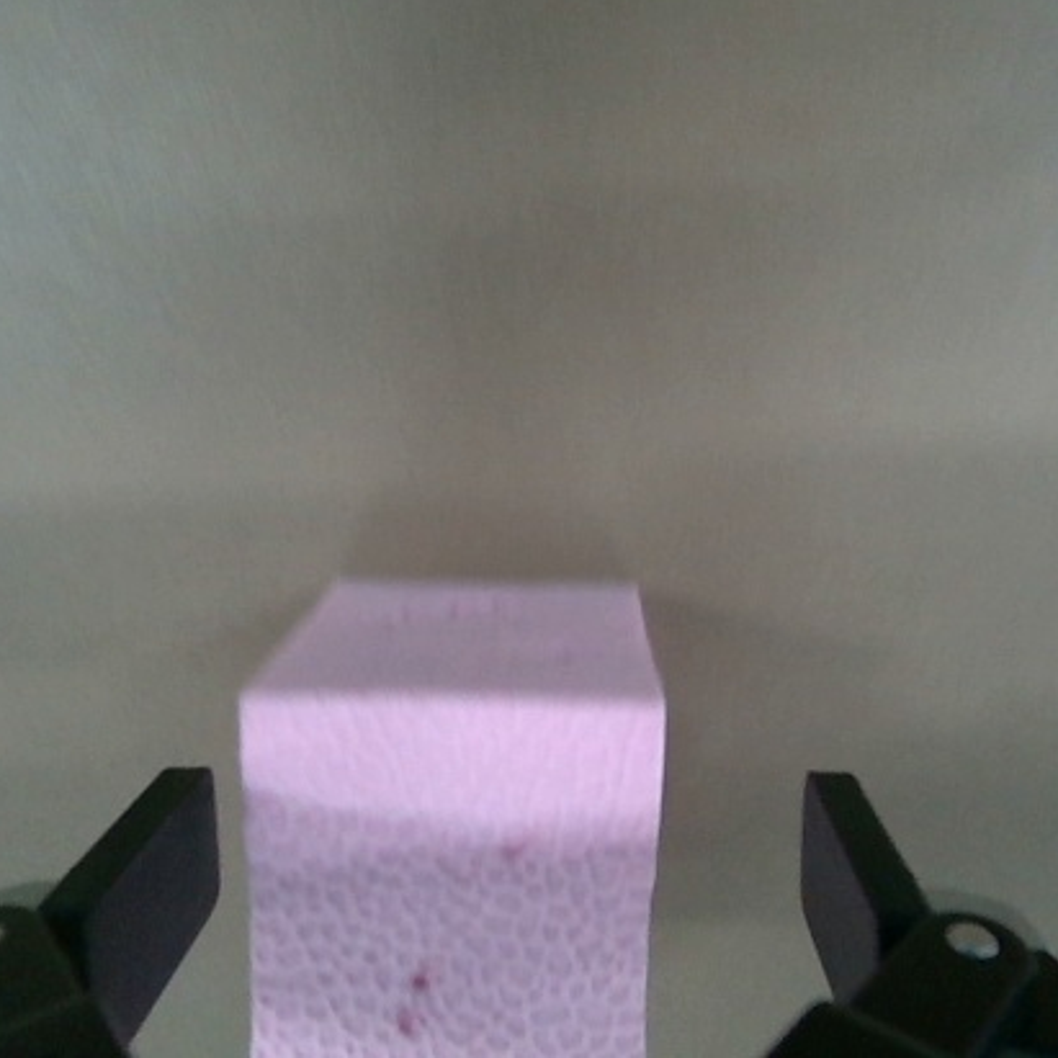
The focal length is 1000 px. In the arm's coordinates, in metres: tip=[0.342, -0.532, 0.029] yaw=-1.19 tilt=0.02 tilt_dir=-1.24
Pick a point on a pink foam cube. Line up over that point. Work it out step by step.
Pink foam cube: pixel (454, 840)
Going straight down, the gripper lands at: (509, 828)
Offset right in the picture ≈ -0.006 m
Offset up in the picture ≈ 0.013 m
Picture right, in the arm's axes = (cos(yaw), sin(yaw)) = (cos(-1.19), sin(-1.19)) = (0.372, -0.928)
Picture up, in the arm's axes = (-sin(yaw), cos(yaw)) = (0.928, 0.372)
Move = offset right × picture right + offset up × picture up = -0.006 × (0.372, -0.928) + 0.013 × (0.928, 0.372) = (0.010, 0.010) m
Target = tip + move = (0.342, -0.532) + (0.010, 0.010) = (0.352, -0.522) m
Distance to move = √(0.010² + 0.010²) = 0.014 m
Lined up already (within 0.02 m)? 0.014 < 0.02, so yes
